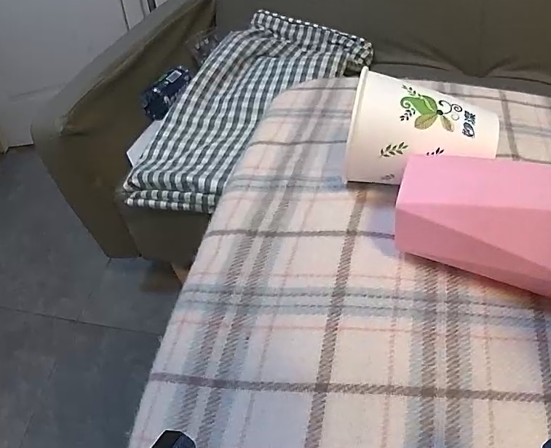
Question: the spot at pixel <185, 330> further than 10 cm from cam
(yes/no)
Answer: yes

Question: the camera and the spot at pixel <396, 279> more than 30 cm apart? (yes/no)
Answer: no

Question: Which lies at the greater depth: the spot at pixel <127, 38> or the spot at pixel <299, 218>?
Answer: The spot at pixel <127, 38> sits farther back.

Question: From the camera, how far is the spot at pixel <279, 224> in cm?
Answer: Roughly 25.4 cm from the viewpoint.

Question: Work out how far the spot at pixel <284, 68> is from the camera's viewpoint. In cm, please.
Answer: I'd estimate 75.8 cm.

